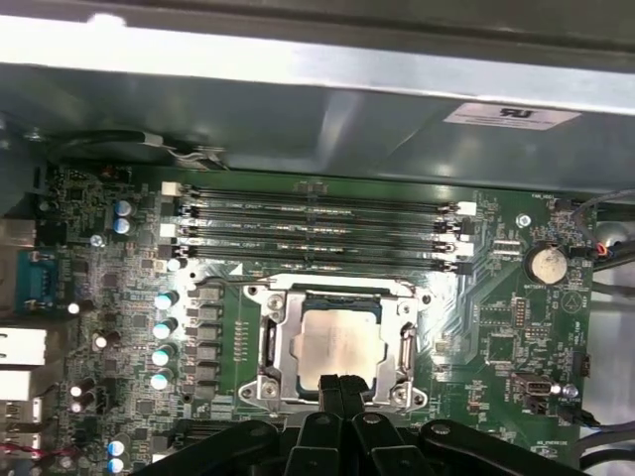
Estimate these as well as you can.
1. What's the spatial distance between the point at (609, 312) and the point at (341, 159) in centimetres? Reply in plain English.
About 19.7 cm, straight-line.
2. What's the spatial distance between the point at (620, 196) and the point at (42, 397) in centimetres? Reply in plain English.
Close to 32.4 cm.
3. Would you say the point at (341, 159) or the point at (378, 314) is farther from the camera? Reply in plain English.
The point at (378, 314) lies farther out.
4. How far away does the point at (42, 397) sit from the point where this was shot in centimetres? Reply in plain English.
The point at (42, 397) sits about 19.1 cm away.
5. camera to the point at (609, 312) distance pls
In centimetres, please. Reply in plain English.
Roughly 23.7 cm from the viewpoint.
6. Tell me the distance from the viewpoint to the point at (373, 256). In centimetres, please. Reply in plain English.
21.2 cm from the camera.
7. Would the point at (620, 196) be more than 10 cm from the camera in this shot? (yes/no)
Yes.
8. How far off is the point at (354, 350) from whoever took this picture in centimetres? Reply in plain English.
About 20.6 cm.
